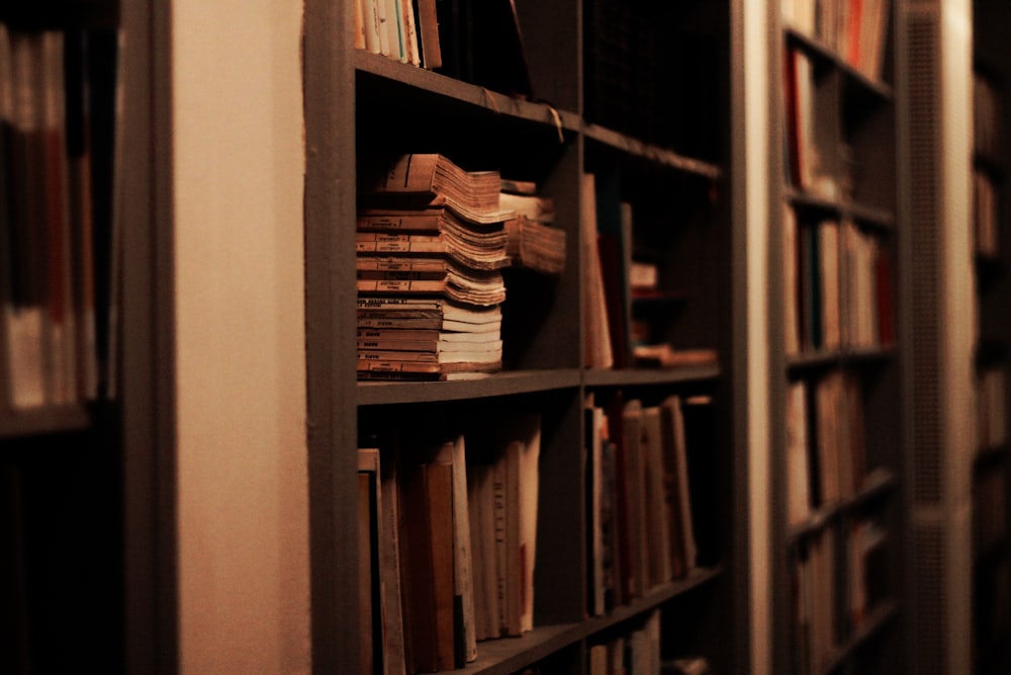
What distance is the stacked magazines from the camera at in m? Reply in plain English.
That's 1.53 m.
What is the depth value of the tall book at (461, 553) in m? Reply in plain English.
1.55 m or so.
Is the shelf board at (467, 387) at less than 0.7 m from the camera?
no
For the point at (49, 531) and the book at (508, 516), whose distance to the camera is larger? Reply in plain English.
I'd go with the book at (508, 516).
what depth is the point at (279, 90) at
Give it in m. Reply in plain English.
I'd estimate 1.37 m.
Which of the point at (675, 451) and the point at (11, 366) is at the greater distance from the camera? Reply in plain English.
That would be the point at (675, 451).
Not the pixel distance, the real one: how far is the point at (49, 531) from the stacked magazines at (431, 271) in m? Reply in plain English.
The distance is about 0.54 m.
